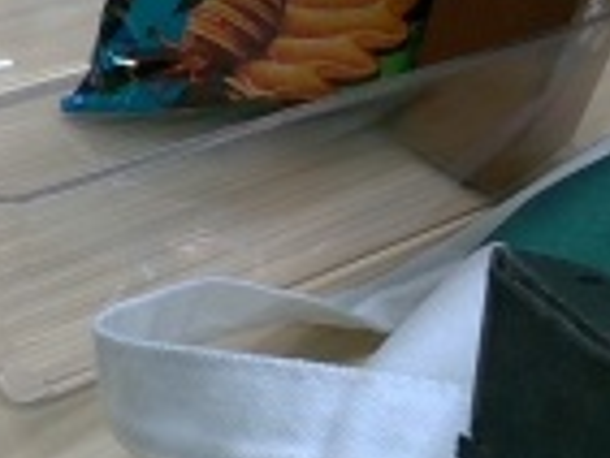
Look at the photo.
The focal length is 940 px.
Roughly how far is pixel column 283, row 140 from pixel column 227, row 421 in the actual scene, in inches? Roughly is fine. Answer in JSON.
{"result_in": 4}
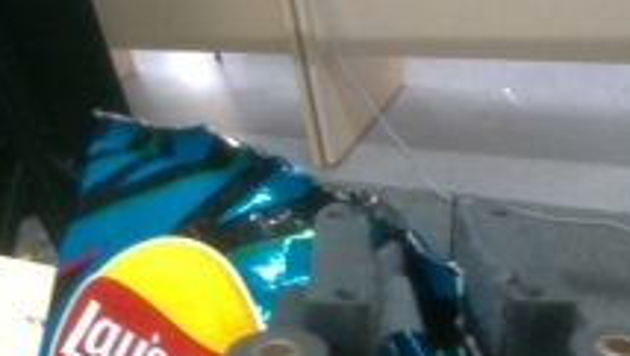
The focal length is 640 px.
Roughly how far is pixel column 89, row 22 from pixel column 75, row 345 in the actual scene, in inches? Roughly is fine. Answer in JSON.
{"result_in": 45}
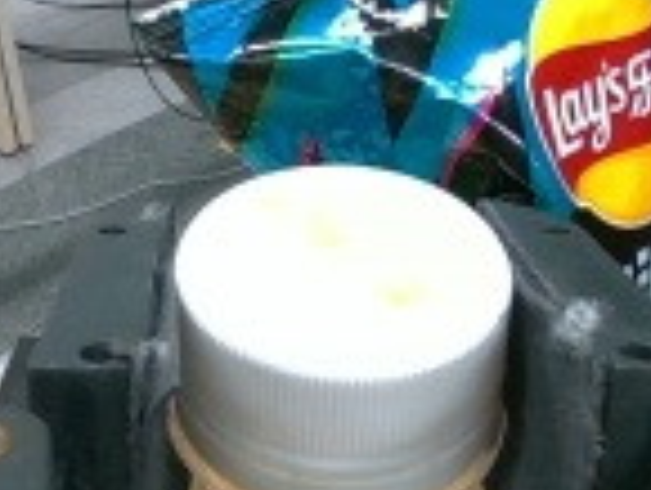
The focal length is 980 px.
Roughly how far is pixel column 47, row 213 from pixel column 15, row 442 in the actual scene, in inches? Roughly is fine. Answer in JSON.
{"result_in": 61}
